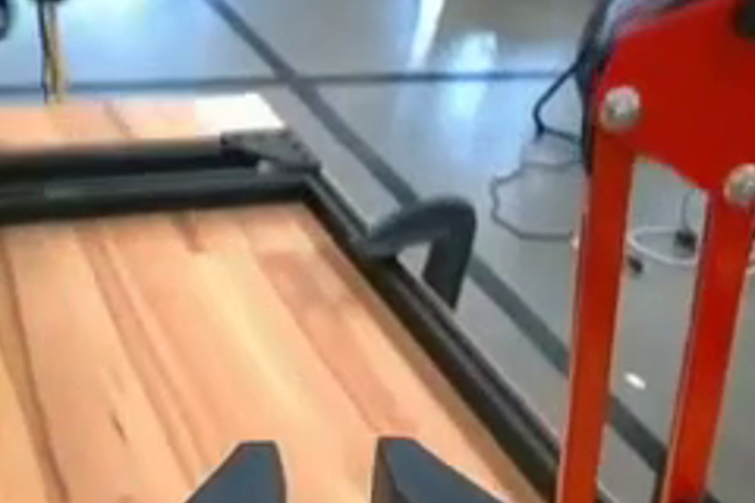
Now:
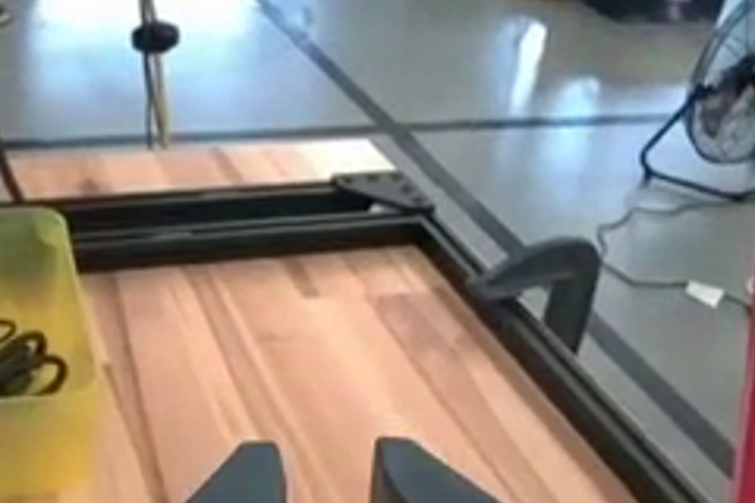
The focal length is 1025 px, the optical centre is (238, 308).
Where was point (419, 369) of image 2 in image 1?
[303, 326]
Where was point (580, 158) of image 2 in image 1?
[476, 113]
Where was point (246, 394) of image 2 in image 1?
[133, 352]
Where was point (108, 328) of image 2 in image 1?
out of view
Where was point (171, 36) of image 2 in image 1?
out of view
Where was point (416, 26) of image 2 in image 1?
out of view
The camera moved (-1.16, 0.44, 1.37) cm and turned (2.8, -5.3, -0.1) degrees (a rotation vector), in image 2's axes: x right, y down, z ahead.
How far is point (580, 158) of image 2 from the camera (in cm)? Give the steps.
Same point in image 1: (476, 113)
Lens distortion: small
With the camera's turn undone = (476, 113) rotated by (-2.8, 5.3, 0.1) degrees = (576, 161)
Disparity in x = 576 - 580 = -4 px, too small to triangulate
Estimated depth ≈ 303.5 cm
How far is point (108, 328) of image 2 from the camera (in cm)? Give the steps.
Same point in image 1: out of view, so can't triangulate
Estimated depth ≈ 62.8 cm
